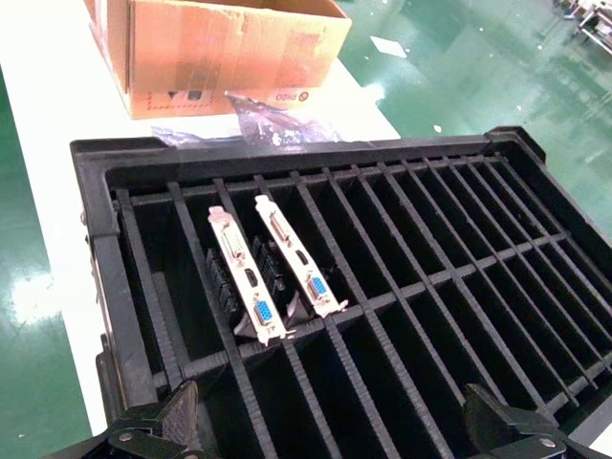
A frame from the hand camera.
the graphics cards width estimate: 1.8 cm.
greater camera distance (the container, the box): The box.
